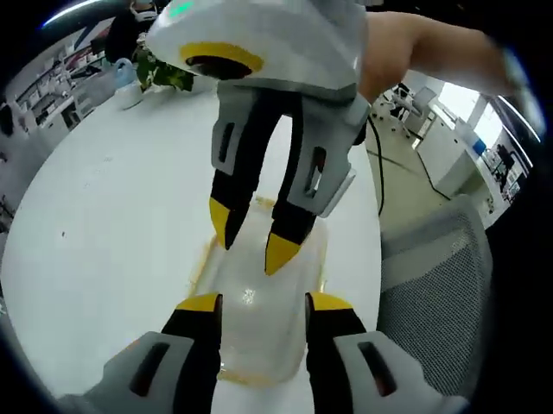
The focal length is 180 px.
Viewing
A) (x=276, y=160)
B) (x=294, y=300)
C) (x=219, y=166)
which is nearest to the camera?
(x=219, y=166)

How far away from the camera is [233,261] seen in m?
0.23

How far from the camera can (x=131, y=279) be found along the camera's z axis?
0.19 metres

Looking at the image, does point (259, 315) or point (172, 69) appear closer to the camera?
point (259, 315)

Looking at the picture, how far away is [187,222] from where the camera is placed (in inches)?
9.78

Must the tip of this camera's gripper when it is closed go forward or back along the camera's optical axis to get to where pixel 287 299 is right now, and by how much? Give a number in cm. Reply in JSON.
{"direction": "forward", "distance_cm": 8.4}

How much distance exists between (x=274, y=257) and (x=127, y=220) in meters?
0.27

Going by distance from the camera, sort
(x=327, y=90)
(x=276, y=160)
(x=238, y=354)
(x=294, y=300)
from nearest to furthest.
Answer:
1. (x=327, y=90)
2. (x=238, y=354)
3. (x=294, y=300)
4. (x=276, y=160)

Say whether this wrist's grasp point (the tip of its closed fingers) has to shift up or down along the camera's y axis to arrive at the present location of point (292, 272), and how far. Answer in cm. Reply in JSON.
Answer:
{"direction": "down", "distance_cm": 3.3}

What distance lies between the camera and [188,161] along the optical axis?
31.6 centimetres

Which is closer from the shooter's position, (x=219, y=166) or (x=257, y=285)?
(x=219, y=166)

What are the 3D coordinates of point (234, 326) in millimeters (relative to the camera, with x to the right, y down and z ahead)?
(-45, 139, 182)

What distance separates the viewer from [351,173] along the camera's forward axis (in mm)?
84

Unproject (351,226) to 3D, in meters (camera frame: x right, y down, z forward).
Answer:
(0.130, 0.028, 0.281)

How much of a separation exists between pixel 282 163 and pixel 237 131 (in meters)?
0.24

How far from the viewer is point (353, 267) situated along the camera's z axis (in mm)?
241

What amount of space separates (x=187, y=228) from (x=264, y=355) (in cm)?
20.0

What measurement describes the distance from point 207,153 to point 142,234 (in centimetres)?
19.4

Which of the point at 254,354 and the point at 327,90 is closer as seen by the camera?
the point at 327,90

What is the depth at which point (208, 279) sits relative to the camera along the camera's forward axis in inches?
8.29

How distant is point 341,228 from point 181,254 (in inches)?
9.51

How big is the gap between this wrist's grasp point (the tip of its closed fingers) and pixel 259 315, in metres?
0.10

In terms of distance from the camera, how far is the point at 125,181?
0.28m

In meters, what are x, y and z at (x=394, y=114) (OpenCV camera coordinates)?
(1.991, -1.548, 2.189)

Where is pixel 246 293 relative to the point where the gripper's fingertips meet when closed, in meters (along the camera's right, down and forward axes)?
(-0.029, 0.054, 0.083)

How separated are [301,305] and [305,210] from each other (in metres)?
0.16

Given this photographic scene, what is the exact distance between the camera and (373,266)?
9.66 inches
